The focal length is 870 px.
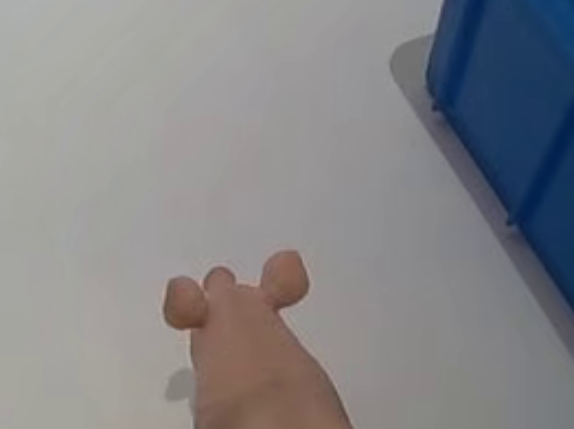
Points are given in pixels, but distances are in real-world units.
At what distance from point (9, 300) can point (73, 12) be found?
0.350 feet

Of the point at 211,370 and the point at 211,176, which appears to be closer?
the point at 211,370

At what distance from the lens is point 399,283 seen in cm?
22.8

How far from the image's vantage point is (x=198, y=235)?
23.1cm

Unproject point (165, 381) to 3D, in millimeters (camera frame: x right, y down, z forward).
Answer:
(-29, 40, 205)

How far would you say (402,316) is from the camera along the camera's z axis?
0.222 m

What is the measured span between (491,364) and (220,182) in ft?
0.288

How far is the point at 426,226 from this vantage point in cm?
24.0

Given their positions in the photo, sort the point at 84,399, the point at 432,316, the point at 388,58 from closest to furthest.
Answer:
the point at 84,399 < the point at 432,316 < the point at 388,58

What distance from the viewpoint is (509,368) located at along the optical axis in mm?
216

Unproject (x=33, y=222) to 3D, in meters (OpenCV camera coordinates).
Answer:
(-0.066, 0.002, 0.227)

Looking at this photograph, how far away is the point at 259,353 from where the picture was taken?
0.556ft

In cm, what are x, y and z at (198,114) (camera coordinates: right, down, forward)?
(-2.6, -2.9, 25.6)

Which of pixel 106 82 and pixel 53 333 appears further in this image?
pixel 106 82

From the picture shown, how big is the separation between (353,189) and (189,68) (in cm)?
6.5

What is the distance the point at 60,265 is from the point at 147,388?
0.041 metres

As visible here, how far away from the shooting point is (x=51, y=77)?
10.16 inches

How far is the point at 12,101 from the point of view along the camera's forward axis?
0.822 feet

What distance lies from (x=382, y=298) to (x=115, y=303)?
0.224ft

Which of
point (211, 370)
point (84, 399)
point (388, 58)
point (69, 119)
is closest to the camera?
point (211, 370)

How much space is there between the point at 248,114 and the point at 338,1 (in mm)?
63

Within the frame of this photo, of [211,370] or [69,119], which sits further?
[69,119]

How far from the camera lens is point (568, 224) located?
0.709ft
